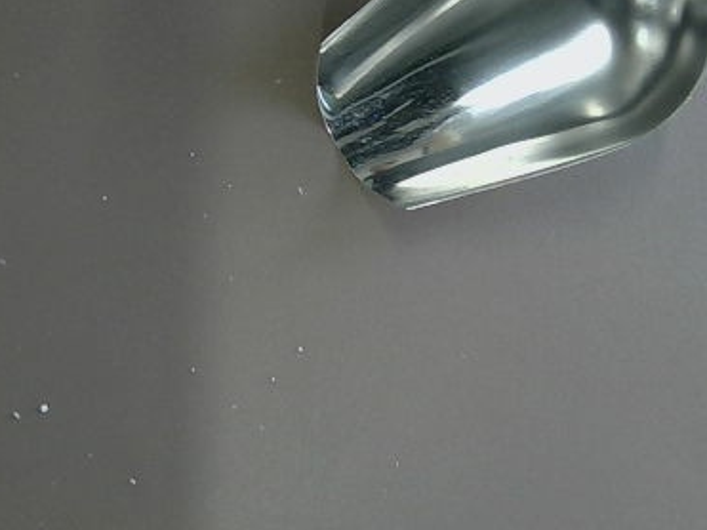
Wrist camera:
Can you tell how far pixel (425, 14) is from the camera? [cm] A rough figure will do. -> 31
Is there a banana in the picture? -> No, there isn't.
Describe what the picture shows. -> A shiny metal scoop-like object reaches in from the upper right over a plain grey surface scattered with small white specks.
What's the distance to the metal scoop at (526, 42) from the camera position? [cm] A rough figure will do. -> 31
